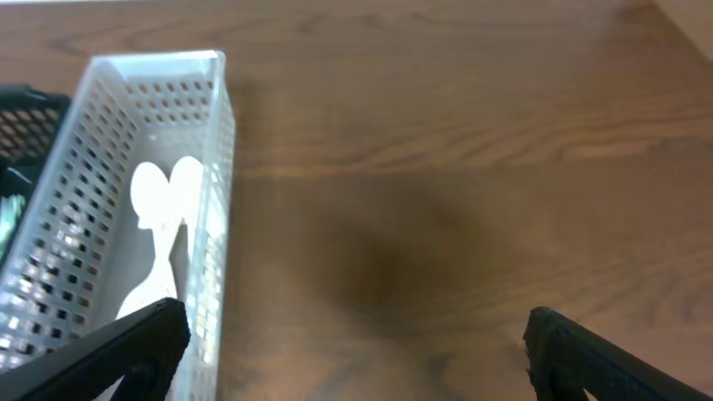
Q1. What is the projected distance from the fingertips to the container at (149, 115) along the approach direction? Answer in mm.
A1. approximately 312 millimetres

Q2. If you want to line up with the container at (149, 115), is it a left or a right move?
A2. left

